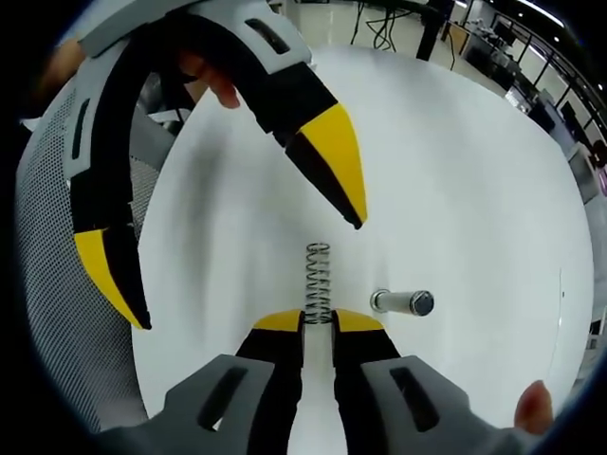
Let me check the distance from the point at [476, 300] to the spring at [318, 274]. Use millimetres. 138 mm.
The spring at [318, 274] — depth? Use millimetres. 127 mm.
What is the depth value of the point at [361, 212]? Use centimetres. 7.8 cm.
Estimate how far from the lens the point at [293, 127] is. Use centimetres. 6.2 cm.
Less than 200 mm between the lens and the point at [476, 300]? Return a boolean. True
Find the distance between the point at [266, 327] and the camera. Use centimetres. 8.3 cm.
